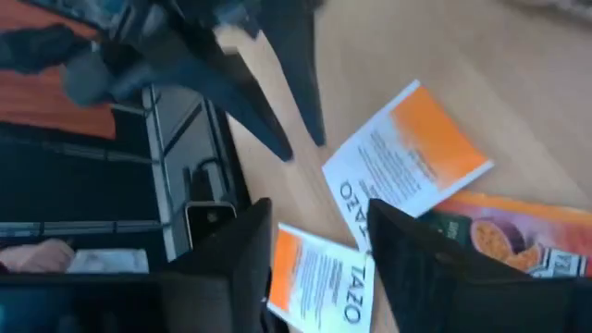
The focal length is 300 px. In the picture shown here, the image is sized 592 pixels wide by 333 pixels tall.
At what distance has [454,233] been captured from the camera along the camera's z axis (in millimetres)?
151

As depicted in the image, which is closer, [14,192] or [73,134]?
[14,192]

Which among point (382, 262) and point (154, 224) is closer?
point (382, 262)

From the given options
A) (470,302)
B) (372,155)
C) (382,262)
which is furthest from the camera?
(372,155)

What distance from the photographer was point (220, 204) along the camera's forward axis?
0.258 meters

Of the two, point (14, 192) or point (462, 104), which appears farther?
point (14, 192)

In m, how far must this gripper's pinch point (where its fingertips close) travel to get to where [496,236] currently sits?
0.088

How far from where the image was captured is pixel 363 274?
0.594 ft

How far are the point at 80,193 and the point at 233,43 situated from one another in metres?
2.038

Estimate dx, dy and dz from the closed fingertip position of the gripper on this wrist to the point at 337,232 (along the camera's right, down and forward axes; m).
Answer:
(0.016, 0.026, 0.094)

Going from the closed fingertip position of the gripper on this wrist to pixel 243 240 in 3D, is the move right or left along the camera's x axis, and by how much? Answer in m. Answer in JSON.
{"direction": "left", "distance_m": 0.023}

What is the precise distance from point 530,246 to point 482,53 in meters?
0.096

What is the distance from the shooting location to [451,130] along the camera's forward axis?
160 millimetres

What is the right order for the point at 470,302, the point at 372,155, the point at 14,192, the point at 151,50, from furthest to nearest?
the point at 14,192 → the point at 372,155 → the point at 151,50 → the point at 470,302

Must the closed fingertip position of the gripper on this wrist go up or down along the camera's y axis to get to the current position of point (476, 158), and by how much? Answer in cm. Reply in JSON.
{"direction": "up", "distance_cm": 2.3}

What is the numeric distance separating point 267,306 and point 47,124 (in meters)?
2.358

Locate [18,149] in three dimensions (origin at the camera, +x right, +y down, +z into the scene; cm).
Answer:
(-165.9, -10.5, 177.3)

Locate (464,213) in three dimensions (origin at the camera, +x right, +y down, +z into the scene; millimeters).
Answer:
(84, 23, 150)

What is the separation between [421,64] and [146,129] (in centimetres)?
256.7

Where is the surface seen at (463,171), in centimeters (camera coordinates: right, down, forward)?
(8.5, 0.2, 15.3)

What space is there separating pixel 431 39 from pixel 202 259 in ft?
0.568

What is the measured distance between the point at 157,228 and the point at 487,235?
7.289 ft

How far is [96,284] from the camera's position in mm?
35

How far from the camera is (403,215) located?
0.090m

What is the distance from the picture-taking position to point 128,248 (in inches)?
74.11

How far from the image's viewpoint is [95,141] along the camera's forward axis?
6.848ft

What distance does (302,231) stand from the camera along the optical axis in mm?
218
